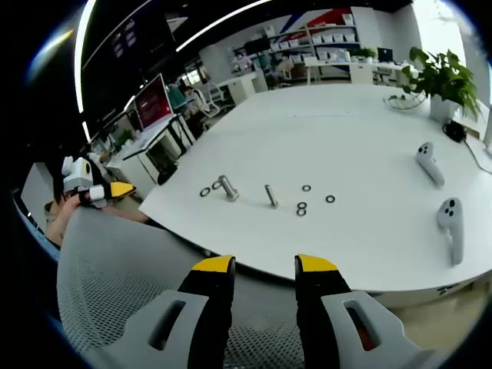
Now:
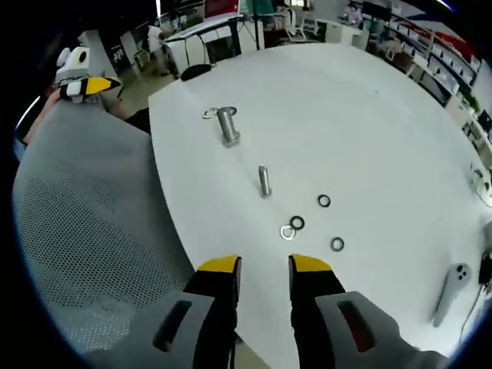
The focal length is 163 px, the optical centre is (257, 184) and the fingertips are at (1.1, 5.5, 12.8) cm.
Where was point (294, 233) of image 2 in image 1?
[303, 210]
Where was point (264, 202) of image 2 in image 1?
[276, 210]
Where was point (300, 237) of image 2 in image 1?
[308, 210]
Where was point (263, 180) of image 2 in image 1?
[270, 194]
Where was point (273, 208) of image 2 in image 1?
[283, 209]
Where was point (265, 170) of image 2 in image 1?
[269, 186]
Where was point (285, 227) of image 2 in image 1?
[297, 211]
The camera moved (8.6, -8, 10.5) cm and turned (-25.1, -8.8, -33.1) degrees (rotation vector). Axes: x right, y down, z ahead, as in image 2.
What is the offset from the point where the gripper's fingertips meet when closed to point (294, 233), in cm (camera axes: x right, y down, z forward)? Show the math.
In image 1: (303, 210)
Lens distortion: small
Corrected for the turn = (303, 210) rotated by (25.1, 8.8, 33.1) degrees = (327, 171)
Shift in y = 171 − 233 = -62 px
Pixels from centre = 171 − 184 = -13 px
Depth = (focal length × move down − pixels from centre × move ahead) ÷ shift = (163 × (-8) − (-13) × 10.5) ÷ (-62) = (-1304 − (-136.5)) ÷ (-62) = -1167.5 ÷ (-62) = 18.8 cm
Right of the camera ≈ 4.5 cm
Down from the camera ≈ 5.9 cm
From the fingertips = (right, down, depth) − fingertips = (4.5, 5.9, 18.8) − (1.1, 5.5, 12.8) = (3.4, 0.4, 6.0) cm
If I closed now, would that point be between the fingertips? no
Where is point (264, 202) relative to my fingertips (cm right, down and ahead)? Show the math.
In image 1: (276, 210)
Lens distortion: small
Corrected for the turn = (276, 210) rotated by (25.1, 8.8, 33.1) degrees = (304, 155)
Shift in y = 155 − 202 = -47 px
Pixels from centre = 155 − 184 = -29 px
Depth = (focal length × move down − pixels from centre × move ahead) ÷ shift = (163 × (-8) − (-29) × 10.5) ÷ (-47) = (-1304 − (-304.5)) ÷ (-47) = -999.5 ÷ (-47) = 21.3 cm
Right of the camera = (x − centre x) × depth ÷ focal length = (264 − 257) × 21.3 ÷ 163 = 0.9 cm
Down from the camera = (y − centre y) × depth ÷ focal length = (202 − 184) × 21.3 ÷ 163 = 2.4 cm
From the fingertips = (right, down, depth) − fingertips = (0.9, 2.4, 21.3) − (1.1, 5.5, 12.8) = (-0.2, -3.1, 8.5) cm
If I closed now, would that point be between the fingertips? no
